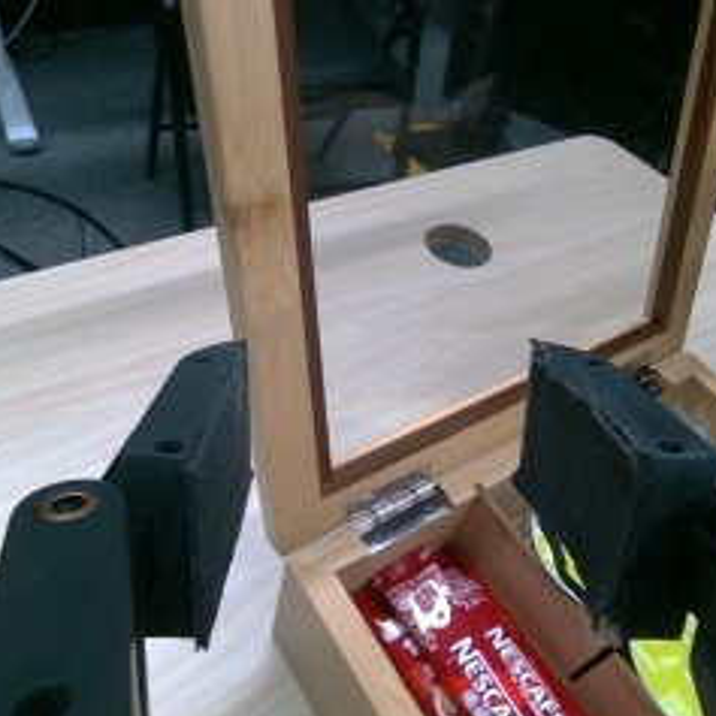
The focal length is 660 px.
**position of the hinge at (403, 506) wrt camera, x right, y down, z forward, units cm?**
2.5, 5.3, 24.3

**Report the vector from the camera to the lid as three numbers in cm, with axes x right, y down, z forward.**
2.1, -2.7, 21.7

